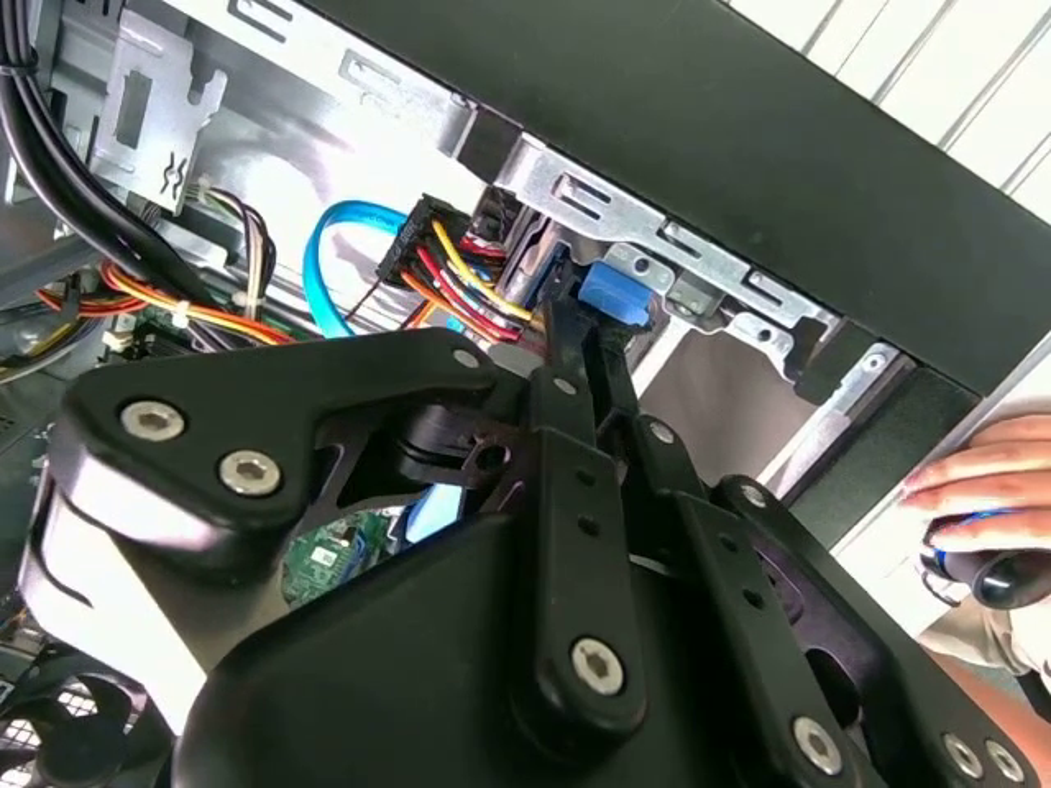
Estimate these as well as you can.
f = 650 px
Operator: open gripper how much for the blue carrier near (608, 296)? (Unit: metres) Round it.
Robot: About 0.01 metres
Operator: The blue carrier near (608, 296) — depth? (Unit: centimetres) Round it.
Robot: About 15 centimetres
